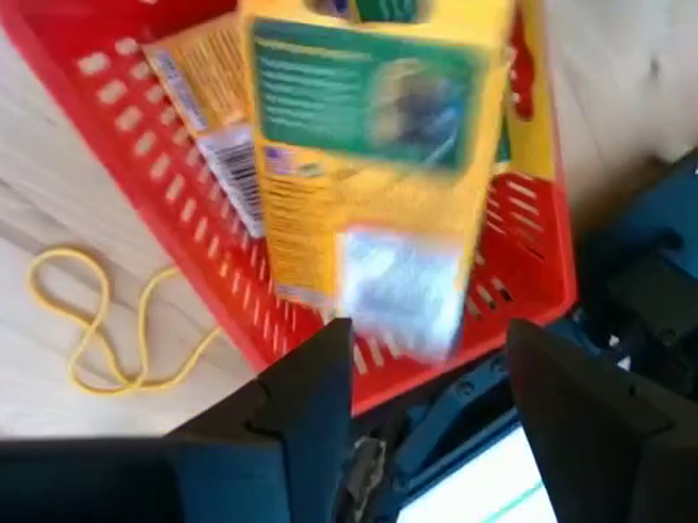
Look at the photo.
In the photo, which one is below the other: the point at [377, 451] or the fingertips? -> the point at [377, 451]
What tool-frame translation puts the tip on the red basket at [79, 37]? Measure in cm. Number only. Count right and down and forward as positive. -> (-8.2, -6.6, +2.2)
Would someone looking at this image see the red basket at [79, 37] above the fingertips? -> yes
